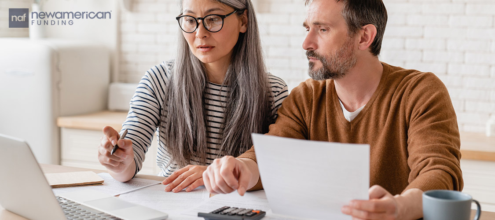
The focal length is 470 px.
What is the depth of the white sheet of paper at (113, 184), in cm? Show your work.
Endpoints: (52, 189), (160, 181)
True span ≈ 33.3 cm
Span in the image = √((160 - 52)² + (189 - 181)²) = 108 px
Distance from the camera = focal length · true span / span in the image = 470 · 33.3 / 108 = 144.9 cm
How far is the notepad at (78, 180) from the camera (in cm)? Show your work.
Endpoints: (47, 181), (101, 177)
True span ≈ 17.3 cm
Span in the image = √((101 - 47)² + (181 - 177)²) = 54 px
Distance from the camera = focal length · true span / span in the image = 470 · 17.3 / 54 = 150.6 cm
